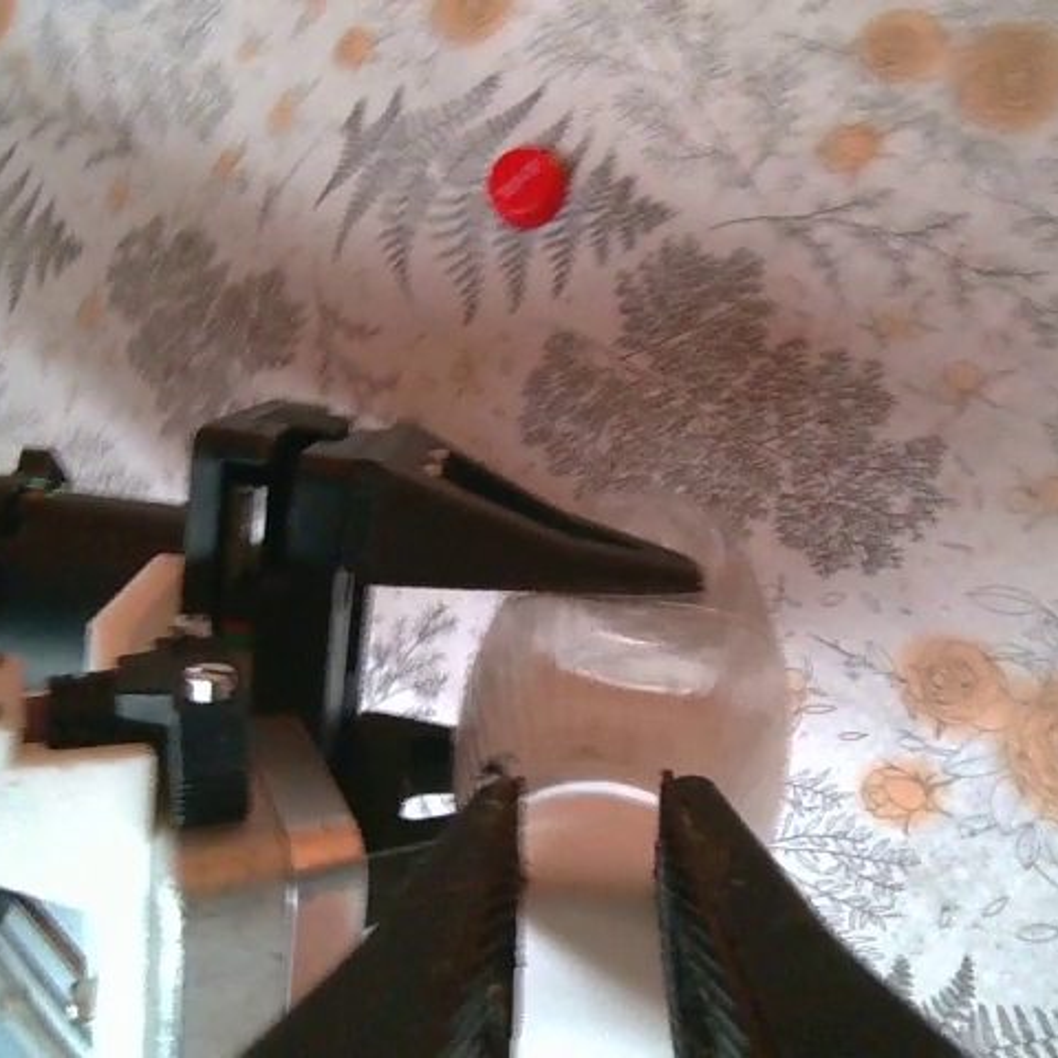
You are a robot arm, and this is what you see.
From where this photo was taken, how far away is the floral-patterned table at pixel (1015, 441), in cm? Depth: 27.3 centimetres.
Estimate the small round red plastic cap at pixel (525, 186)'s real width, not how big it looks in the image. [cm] Around 3.2 centimetres, I'd say.
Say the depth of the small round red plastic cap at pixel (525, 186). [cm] I'd say 32.6 centimetres.
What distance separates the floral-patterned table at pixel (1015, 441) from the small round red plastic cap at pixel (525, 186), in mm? It comes to 197 millimetres.
